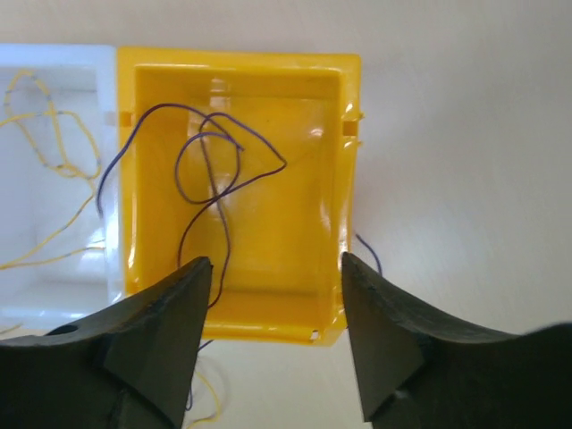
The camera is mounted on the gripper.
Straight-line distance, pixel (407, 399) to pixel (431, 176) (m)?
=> Around 0.21 m
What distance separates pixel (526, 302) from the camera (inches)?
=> Around 11 in
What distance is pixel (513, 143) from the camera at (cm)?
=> Around 25 cm
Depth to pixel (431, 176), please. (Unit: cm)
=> Around 25 cm
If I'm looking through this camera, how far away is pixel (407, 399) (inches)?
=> Around 3 in
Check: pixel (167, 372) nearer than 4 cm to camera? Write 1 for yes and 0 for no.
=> 0
